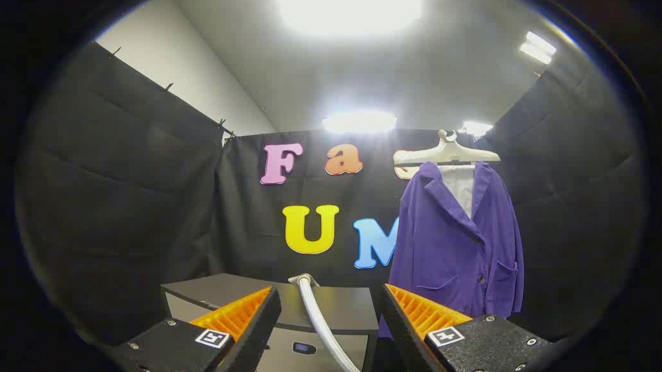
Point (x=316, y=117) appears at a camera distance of 117.6 inches.
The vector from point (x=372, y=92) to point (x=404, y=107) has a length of 23.1 inches.
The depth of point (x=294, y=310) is 15.7 inches.
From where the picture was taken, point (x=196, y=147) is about 43.1 inches away.
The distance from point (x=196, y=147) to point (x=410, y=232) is 50.1 inches.
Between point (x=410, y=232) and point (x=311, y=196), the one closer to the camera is point (x=410, y=232).
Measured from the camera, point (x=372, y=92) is 95.7 inches away.
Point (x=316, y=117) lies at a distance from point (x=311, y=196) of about 86.4 inches.
